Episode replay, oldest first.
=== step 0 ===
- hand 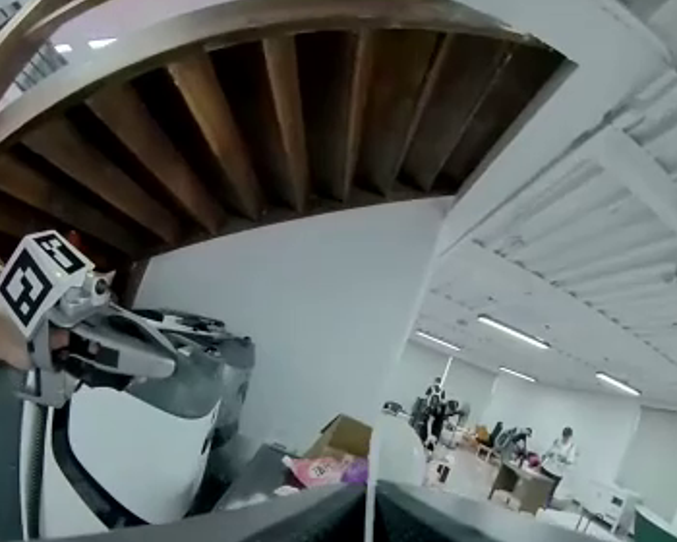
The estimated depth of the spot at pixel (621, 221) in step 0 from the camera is one hundred forty-two centimetres.
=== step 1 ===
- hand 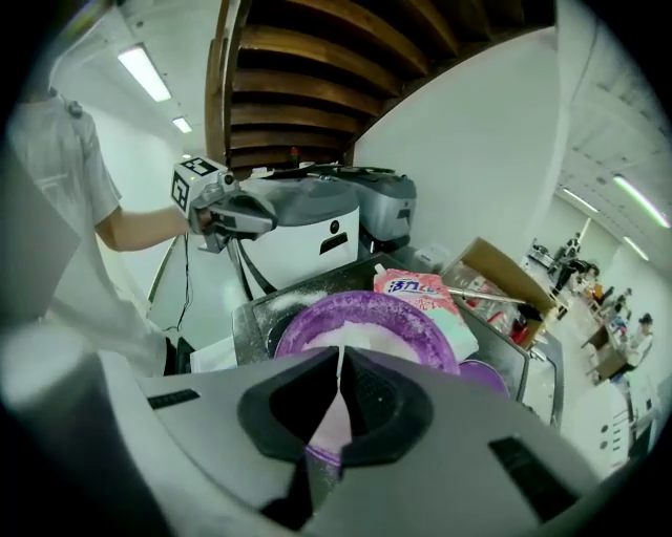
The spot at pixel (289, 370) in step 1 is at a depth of six centimetres.
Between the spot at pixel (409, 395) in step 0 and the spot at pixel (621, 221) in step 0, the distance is four hundred eighty-eight centimetres.
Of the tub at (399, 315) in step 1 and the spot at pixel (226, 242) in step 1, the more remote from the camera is the spot at pixel (226, 242) in step 1.
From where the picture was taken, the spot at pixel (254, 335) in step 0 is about one hundred seventy-four centimetres away.
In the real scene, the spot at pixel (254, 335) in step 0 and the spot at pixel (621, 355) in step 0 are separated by four hundred fifty centimetres, point to point.
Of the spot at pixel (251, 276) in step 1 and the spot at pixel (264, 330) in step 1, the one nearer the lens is the spot at pixel (264, 330) in step 1.
